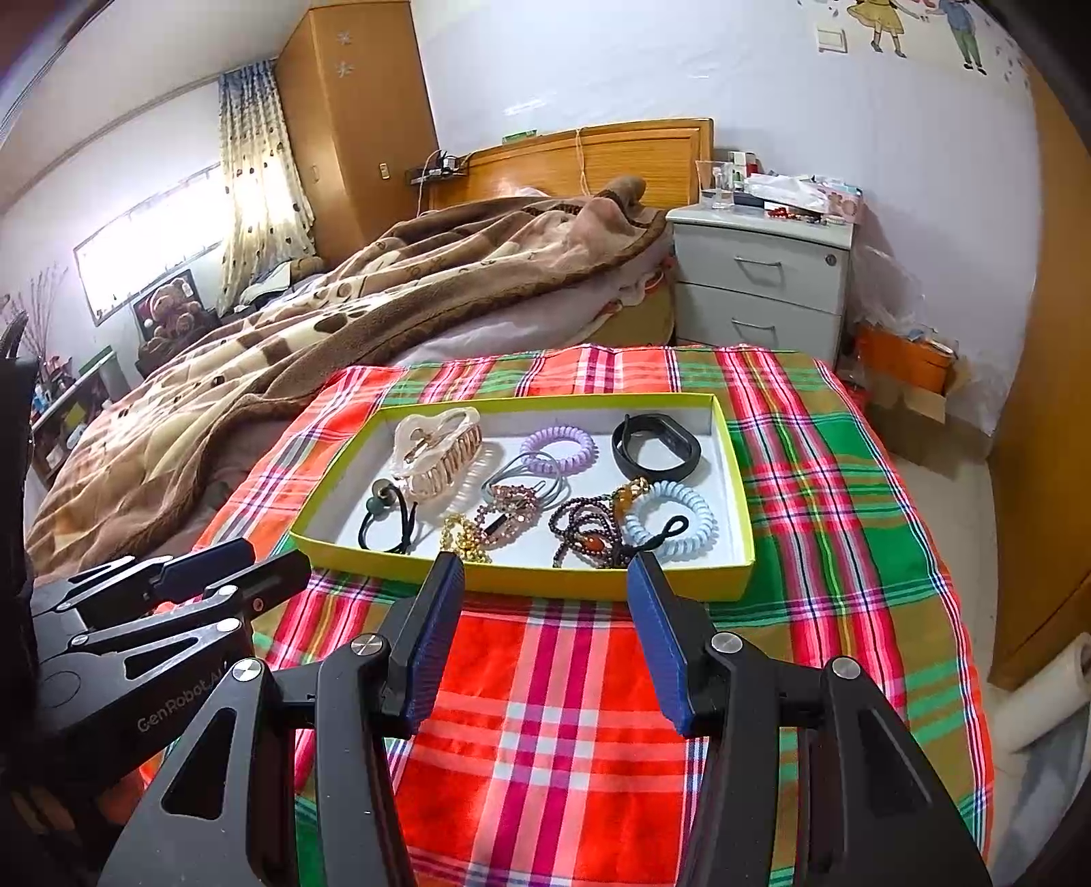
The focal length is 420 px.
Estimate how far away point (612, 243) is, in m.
0.79
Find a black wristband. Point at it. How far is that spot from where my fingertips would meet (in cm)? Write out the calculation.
Where the fingertips would meet: at (546, 573), depth ≈ 12.9 cm
Black wristband: at (661, 426), depth ≈ 29.5 cm
Forward = object depth - fingertip depth = 29.5 - 12.9 = 16.6 cm
Right of the fingertips ≈ 8.4 cm
Down from the fingertips ≈ -5.9 cm
Distance = √(forward² + right² + down²) = √(16.6² + 8.4² + (-5.9)²) = 19.5 cm
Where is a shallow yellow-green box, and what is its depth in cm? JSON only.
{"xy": [327, 525], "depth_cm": 27.8}
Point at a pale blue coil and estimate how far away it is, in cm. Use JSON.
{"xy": [665, 490], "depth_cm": 25.4}
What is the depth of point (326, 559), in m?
0.24
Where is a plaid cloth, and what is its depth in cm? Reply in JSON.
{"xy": [547, 771], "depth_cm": 14.7}
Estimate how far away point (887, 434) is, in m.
0.85
